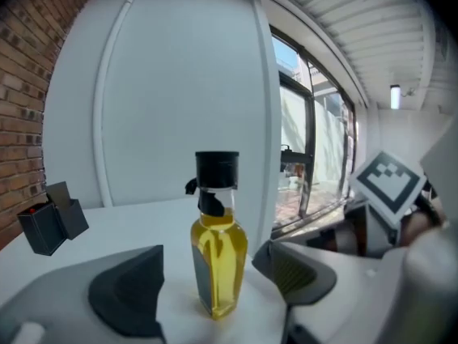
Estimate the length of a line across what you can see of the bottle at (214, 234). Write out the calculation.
True span ≈ 4.4 cm
Edges: (191, 237), (243, 232)
Span in the image = √((243 − 191)² + (237 − 232)²) = 52 px
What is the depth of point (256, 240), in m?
0.807
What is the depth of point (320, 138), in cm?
125.5
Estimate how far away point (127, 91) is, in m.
0.383
